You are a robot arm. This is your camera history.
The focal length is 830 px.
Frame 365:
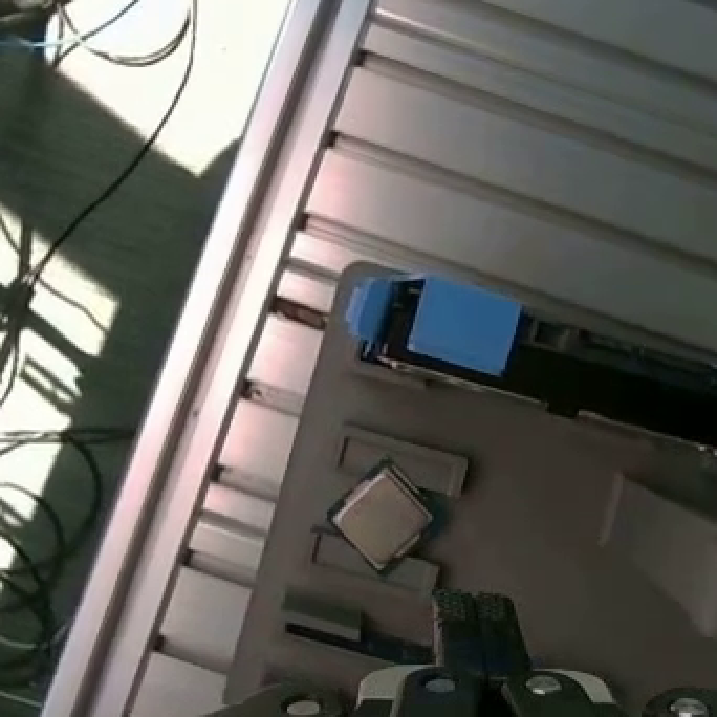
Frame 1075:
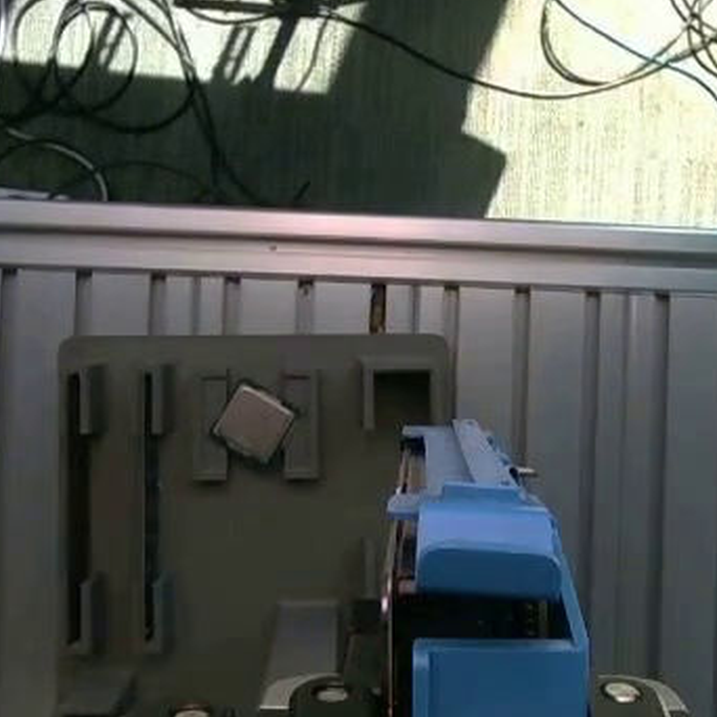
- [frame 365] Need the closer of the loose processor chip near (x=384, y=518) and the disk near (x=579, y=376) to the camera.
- The disk.
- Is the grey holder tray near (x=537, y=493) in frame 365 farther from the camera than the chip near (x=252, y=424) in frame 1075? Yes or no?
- No.
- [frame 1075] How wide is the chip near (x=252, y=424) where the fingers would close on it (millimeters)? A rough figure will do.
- About 36 mm.
